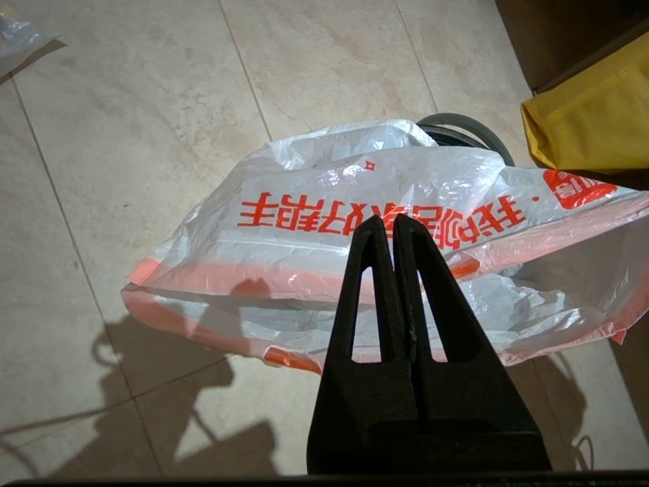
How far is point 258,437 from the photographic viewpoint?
0.633 metres

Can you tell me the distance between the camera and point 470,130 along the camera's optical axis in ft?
2.491

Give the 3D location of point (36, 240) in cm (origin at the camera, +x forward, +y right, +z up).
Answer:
(60.1, -38.2, 0.4)

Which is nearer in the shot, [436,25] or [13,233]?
[13,233]

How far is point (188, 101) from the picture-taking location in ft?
2.213

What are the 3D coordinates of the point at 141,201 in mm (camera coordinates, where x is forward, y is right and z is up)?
(639, -260, 59)

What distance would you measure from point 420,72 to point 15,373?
2.485 feet

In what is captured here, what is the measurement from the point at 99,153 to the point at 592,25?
0.968 metres

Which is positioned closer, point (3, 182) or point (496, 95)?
point (3, 182)

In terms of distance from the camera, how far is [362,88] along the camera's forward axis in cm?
74.5

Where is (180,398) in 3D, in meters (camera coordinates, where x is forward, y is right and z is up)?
(0.615, -0.199, -0.214)

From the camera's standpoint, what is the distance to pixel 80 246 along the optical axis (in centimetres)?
61.2

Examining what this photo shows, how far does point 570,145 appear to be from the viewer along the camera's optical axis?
0.732 m

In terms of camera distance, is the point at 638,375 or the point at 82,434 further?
the point at 638,375

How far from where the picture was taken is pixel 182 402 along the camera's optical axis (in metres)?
0.616

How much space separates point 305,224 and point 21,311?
505 mm

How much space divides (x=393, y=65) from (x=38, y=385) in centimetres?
71.7

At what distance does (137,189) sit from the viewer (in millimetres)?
640

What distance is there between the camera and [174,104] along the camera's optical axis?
2.192 ft

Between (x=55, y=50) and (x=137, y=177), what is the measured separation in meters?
0.208

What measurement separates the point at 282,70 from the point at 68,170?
348mm
